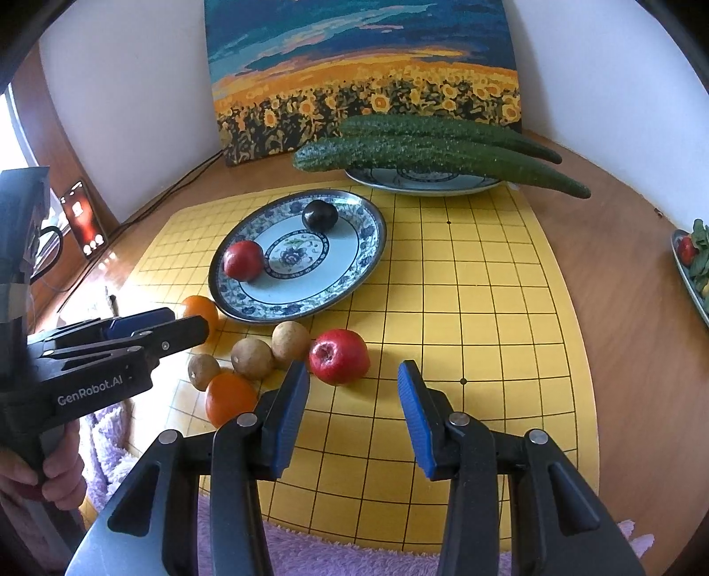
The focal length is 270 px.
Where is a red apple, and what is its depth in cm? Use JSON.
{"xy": [339, 355], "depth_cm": 13.0}
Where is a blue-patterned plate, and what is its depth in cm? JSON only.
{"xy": [355, 274], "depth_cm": 18.6}
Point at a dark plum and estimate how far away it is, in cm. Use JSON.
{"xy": [320, 215], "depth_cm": 21.0}
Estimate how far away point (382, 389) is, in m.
0.14
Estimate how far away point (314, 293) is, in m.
0.19
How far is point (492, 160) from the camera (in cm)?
18.3
